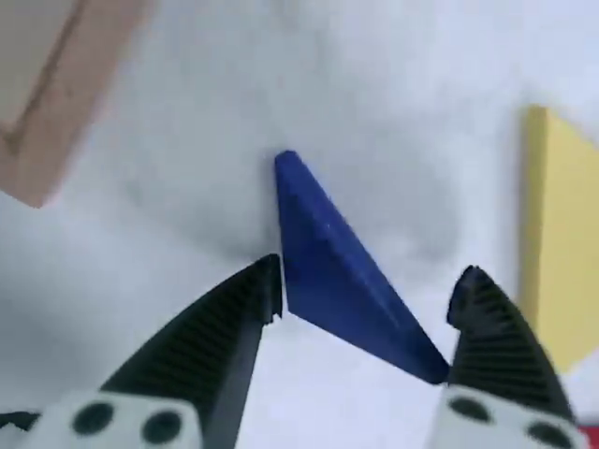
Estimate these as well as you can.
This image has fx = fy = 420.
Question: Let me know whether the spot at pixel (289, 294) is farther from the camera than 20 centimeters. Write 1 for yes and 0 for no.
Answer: 0

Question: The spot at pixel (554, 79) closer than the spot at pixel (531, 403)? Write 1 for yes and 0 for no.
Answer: 0

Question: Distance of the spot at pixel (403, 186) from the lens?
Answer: 11 centimeters

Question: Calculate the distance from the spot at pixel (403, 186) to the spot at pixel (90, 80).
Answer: 8 centimeters

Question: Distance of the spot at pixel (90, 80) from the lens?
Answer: 10 centimeters

